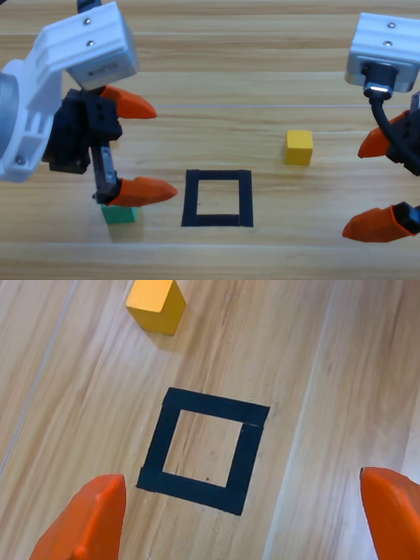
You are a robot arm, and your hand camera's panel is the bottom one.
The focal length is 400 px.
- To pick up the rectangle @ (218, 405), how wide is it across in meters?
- The physical width of the rectangle @ (218, 405) comes out to 0.101 m.
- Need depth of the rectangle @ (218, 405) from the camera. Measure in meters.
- Looking through the camera, the rectangle @ (218, 405) is about 0.374 m away.
